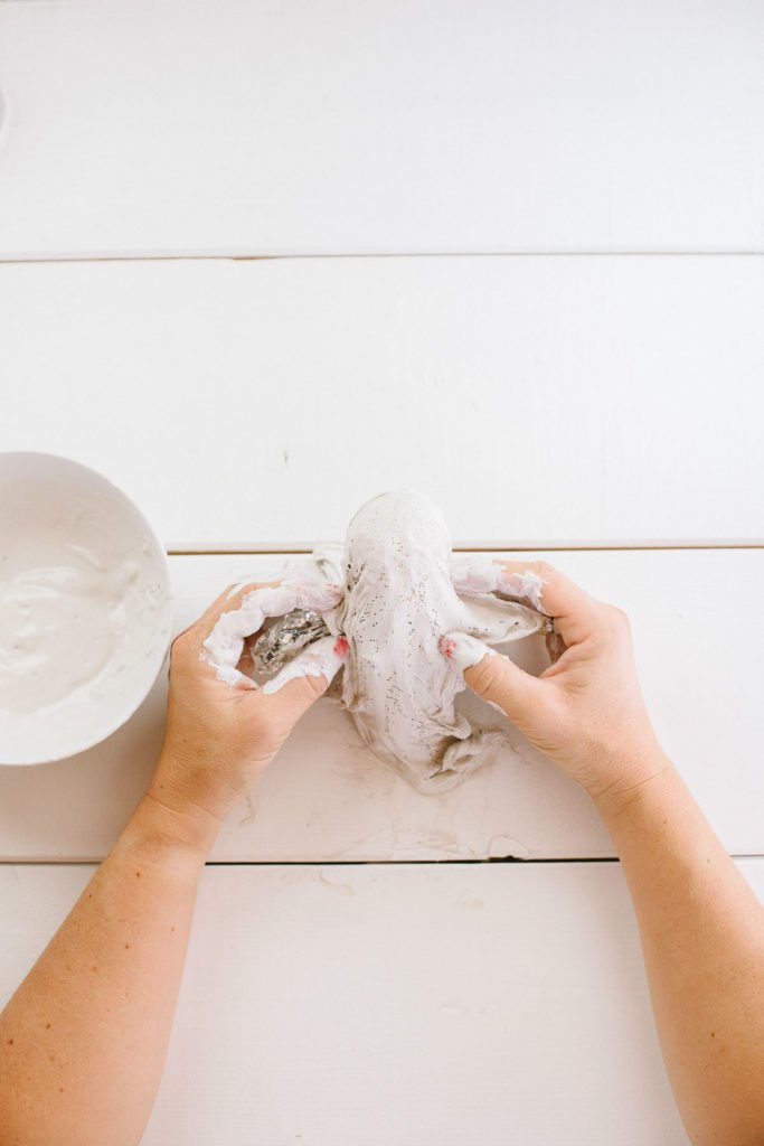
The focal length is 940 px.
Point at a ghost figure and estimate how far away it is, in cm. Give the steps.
Position in the image: (389, 631)
Edge pixels: (225, 614), (555, 656)
Apparent span = √((555 - 225)² + (656 - 614)²) = 333 px
Actual span ≈ 20.5 cm
Distance from the camera = focal length · actual span / apparent span = 940 · 20.5 / 333 = 57.9 cm
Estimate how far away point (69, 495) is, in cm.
60.8
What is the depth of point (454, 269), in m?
0.69
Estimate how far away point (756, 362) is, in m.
0.69
